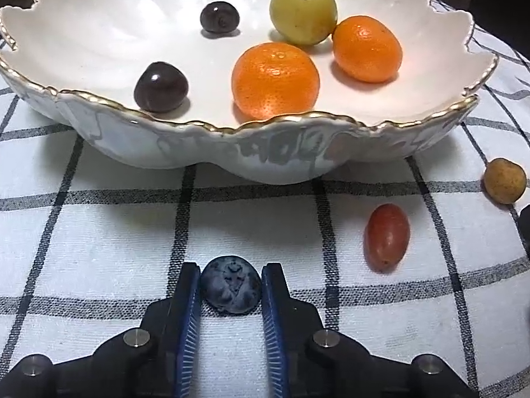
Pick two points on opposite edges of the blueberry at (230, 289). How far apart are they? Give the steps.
Real size ~ 2.2 cm
Edge pixels: (230, 255), (230, 314)
Size in the image = 314 - 255 = 59 px
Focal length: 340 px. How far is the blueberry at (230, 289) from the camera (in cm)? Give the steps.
Depth = focal length * real size / size in the image = 340 * 2.2 / 59 = 12.7 cm
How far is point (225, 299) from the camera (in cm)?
11.6
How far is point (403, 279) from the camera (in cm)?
12.8
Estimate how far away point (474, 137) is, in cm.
18.5
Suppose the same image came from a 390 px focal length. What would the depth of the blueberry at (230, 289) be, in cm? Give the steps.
Depth = focal length * real size / size in the image = 390 * 2.2 / 59 = 14.5 cm
